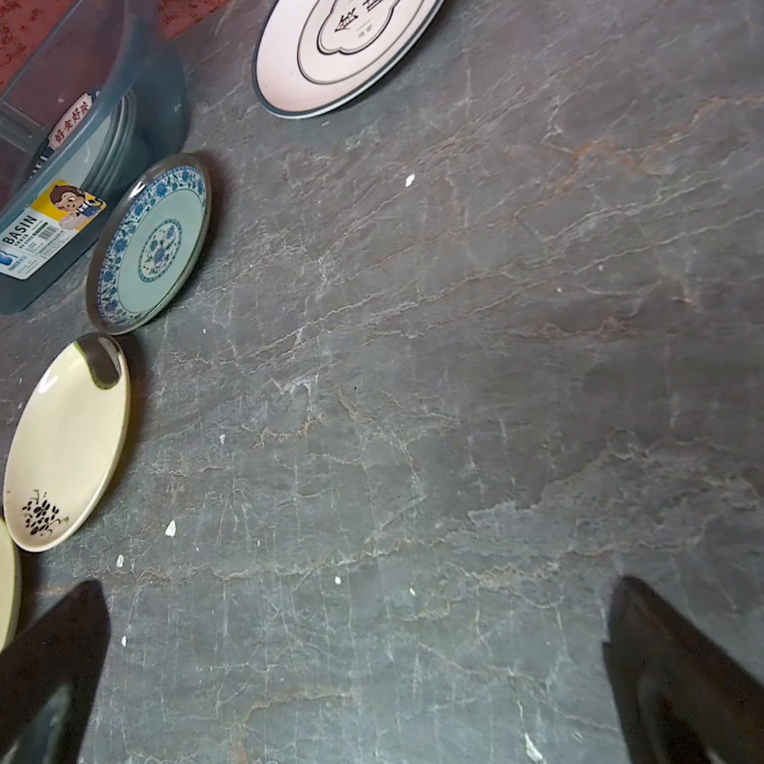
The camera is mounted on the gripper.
Would rotating the camera to the left push the cream plate at pixel <66, 446> further from the centre of view? Answer: no
To reach the round teal-patterned plate at pixel <147, 250> from the image centre, should the gripper move towards or away from the image's left edge? Answer: towards
